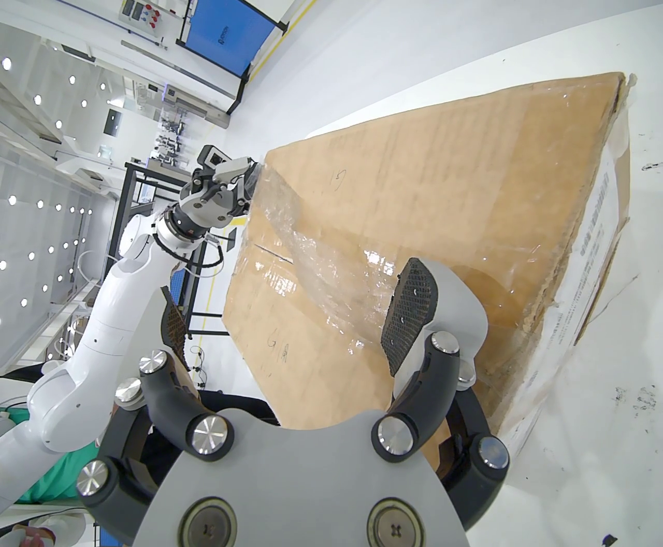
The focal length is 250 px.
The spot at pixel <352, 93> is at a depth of 1.60 m.
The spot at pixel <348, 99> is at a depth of 1.63 m.
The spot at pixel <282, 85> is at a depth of 2.73 m.
